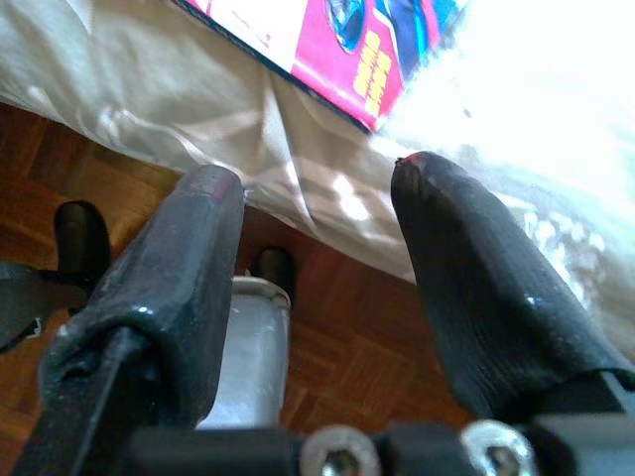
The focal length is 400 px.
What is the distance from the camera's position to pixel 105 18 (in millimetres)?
207

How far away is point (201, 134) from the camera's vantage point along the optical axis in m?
0.23

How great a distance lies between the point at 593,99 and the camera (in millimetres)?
207

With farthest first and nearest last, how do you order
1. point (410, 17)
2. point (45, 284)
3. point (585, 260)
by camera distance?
1. point (45, 284)
2. point (585, 260)
3. point (410, 17)

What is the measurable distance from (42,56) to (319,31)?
161 mm

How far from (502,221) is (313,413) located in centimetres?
72.3

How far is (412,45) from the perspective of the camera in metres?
0.20

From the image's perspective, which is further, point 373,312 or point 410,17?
point 373,312

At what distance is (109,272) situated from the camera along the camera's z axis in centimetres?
6.1

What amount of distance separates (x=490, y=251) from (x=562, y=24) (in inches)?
8.11

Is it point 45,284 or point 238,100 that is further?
point 45,284

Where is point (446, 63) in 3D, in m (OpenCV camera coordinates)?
(0.069, -0.089, 0.205)

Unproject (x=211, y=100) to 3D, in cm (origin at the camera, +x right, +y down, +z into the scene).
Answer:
(-5.7, -7.4, 21.9)

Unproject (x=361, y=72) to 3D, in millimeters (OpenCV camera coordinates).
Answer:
(24, -80, 197)

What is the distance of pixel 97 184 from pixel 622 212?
0.69m

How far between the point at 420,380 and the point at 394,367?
5.3 cm

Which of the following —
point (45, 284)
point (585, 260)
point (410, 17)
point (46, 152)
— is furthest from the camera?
point (46, 152)

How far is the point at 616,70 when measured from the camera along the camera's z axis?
20.6 cm

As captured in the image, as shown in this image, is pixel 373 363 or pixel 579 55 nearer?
pixel 579 55

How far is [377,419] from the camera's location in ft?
2.34

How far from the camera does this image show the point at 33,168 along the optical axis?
651mm

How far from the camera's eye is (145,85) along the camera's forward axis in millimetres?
222

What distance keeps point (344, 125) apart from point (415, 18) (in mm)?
62
